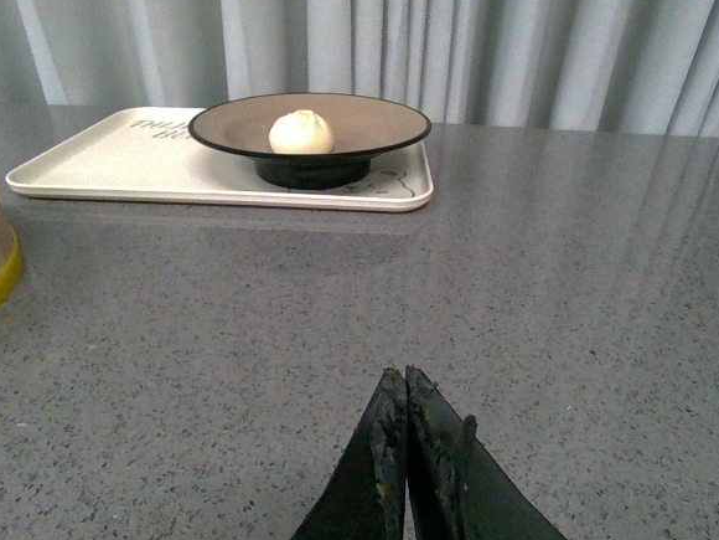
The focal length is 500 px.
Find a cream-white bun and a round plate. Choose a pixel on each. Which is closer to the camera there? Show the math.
Cream-white bun: pixel (299, 133), depth: about 42.3 cm
Round plate: pixel (371, 127), depth: about 51.0 cm
Comparison: 42.3 < 51.0
Closer to the camera: cream-white bun
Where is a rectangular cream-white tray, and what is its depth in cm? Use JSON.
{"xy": [136, 155], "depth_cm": 52.3}
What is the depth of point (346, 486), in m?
0.068
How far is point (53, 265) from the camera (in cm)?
33.5
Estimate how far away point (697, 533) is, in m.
0.182
